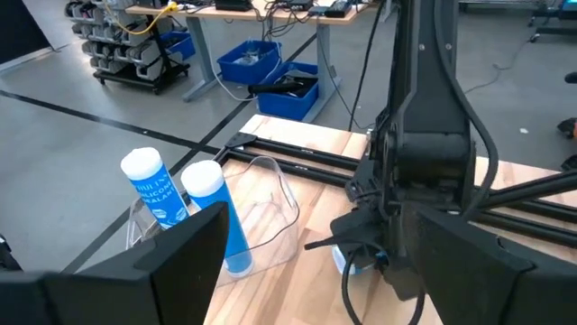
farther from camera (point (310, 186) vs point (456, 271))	point (310, 186)
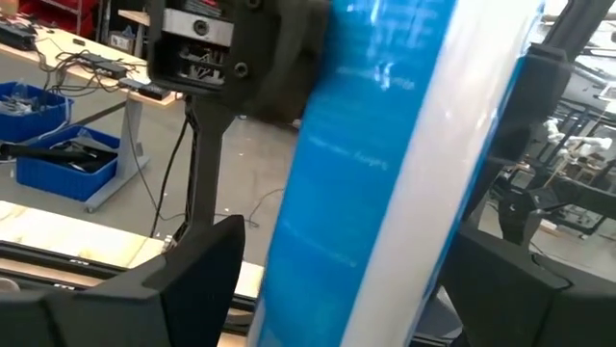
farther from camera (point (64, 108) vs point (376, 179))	point (64, 108)
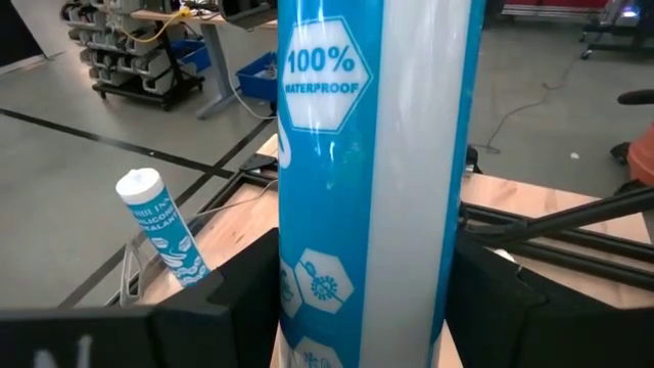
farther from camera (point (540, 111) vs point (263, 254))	point (540, 111)
